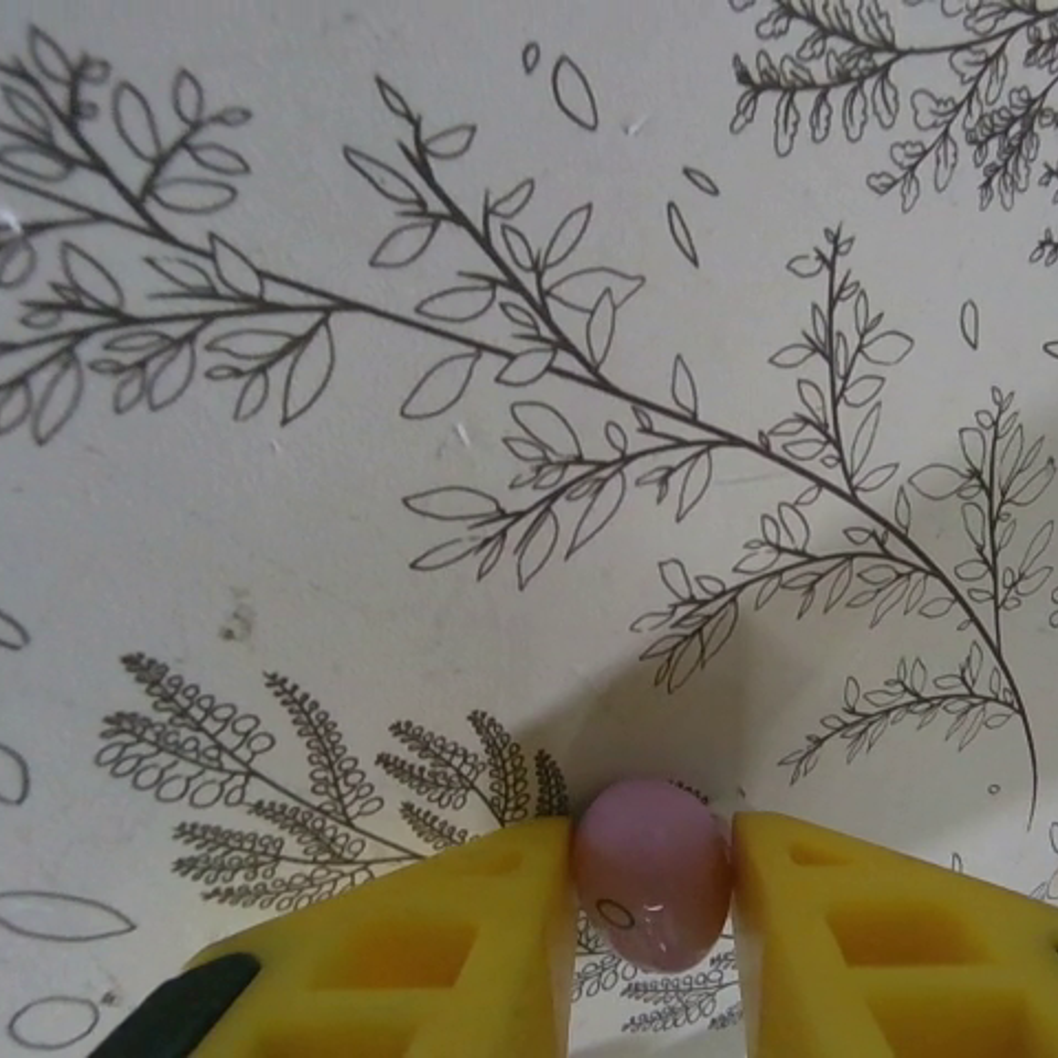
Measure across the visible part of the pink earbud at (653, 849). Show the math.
Physical span ≈ 2.0 cm
Endpoints: (653, 781), (653, 970)
Span in the image = 970 - 781 = 189 px
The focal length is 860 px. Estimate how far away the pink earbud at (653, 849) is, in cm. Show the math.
Depth = focal length · physical span / span in the image = 860 · 2.0 / 189 = 9.1 cm
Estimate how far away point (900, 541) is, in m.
0.10
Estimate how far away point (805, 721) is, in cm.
10.4
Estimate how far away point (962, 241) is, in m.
0.09
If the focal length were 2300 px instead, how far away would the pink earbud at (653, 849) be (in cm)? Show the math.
Depth = focal length · physical span / span in the image = 2300 · 2.0 / 189 = 24.3 cm
